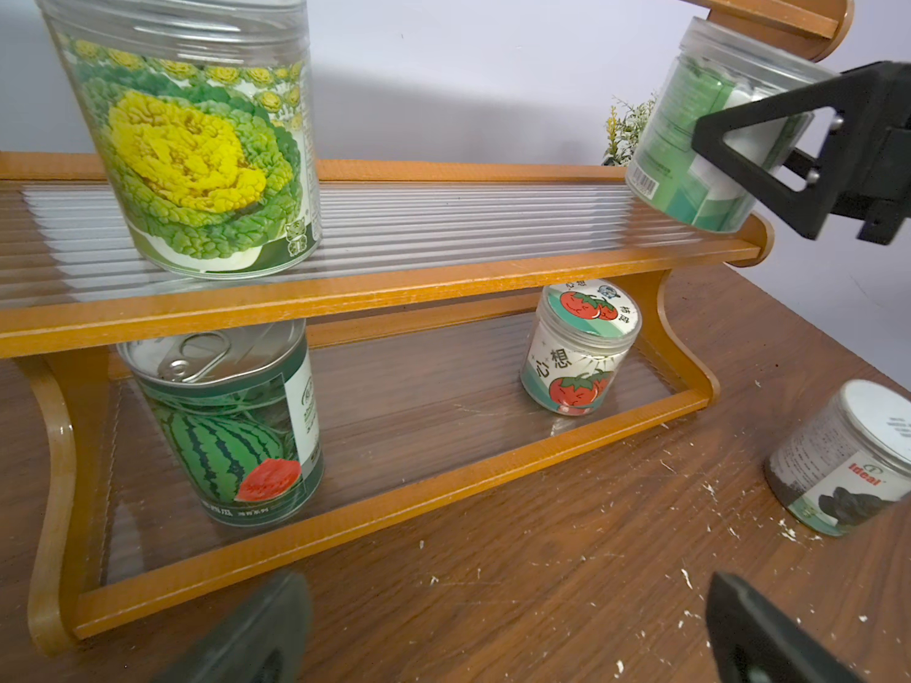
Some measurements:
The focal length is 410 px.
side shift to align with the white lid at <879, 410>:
Right 29.2 centimeters.
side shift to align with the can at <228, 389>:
Left 11.9 centimeters.
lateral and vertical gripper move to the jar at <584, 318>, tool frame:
Right 6.3 centimeters; down 3.7 centimeters.
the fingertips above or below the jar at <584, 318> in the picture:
Below.
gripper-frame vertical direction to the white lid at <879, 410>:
Down.
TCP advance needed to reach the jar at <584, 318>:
22.8 centimeters.
